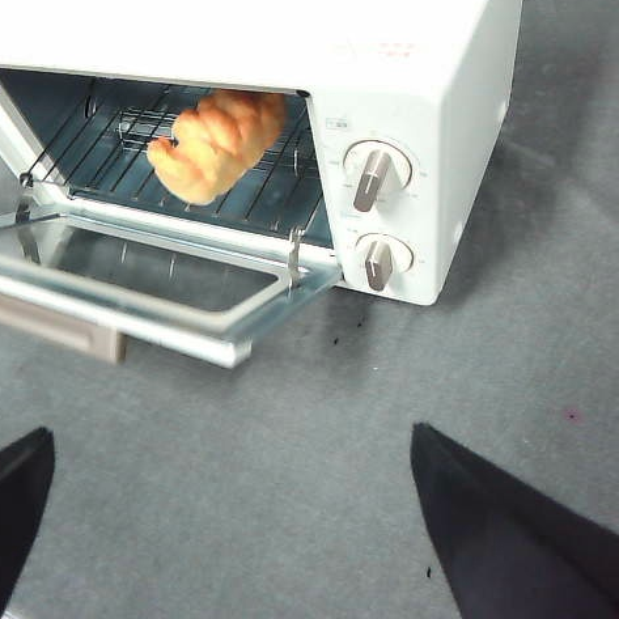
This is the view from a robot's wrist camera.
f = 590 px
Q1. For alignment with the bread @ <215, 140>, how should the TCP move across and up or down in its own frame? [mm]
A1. 11 left / 33 up

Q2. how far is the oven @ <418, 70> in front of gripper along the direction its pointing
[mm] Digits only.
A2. 194

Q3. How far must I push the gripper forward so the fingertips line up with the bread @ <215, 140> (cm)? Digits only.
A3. 28.5

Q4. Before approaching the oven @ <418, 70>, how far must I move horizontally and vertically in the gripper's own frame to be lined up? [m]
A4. 0.087 right / 0.074 up

